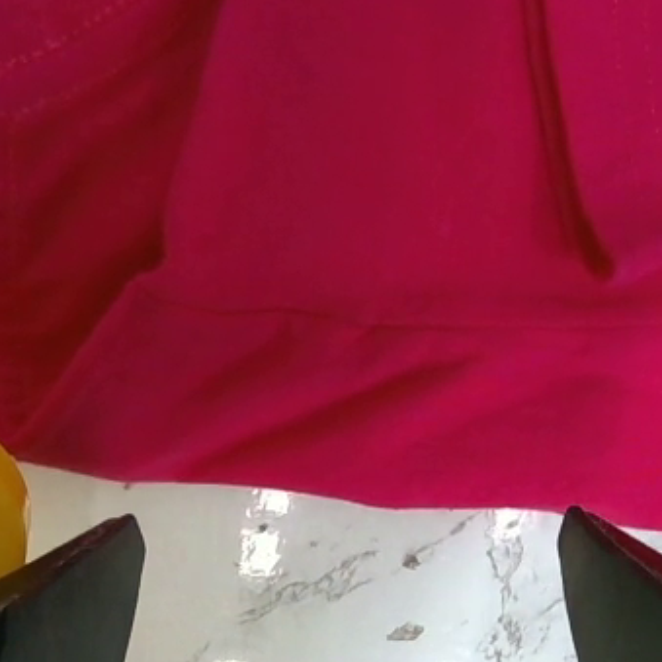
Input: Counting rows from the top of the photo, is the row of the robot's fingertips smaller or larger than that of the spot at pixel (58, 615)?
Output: Smaller.
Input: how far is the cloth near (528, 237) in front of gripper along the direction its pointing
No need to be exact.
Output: Around 7 centimeters.
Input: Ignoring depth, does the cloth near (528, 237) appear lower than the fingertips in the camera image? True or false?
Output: False.
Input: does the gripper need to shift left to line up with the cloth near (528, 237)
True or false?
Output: False.
